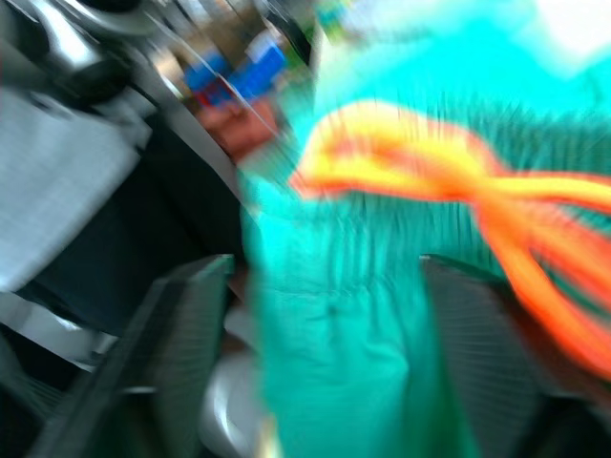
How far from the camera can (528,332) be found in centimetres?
6.3

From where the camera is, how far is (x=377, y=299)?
0.108 metres

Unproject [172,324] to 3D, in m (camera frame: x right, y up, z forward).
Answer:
(-0.024, -0.018, 0.068)

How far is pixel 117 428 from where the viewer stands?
61 millimetres

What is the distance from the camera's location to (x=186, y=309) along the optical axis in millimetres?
72

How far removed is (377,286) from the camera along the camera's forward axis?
10.9cm

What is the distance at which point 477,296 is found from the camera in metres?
0.071

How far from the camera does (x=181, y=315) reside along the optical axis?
2.75 inches

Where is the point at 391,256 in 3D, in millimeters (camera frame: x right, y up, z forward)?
(25, -9, 108)

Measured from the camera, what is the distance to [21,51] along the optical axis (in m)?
0.230

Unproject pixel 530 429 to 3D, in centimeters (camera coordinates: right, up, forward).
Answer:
(4.0, -3.6, 6.5)

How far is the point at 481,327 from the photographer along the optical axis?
0.229 ft
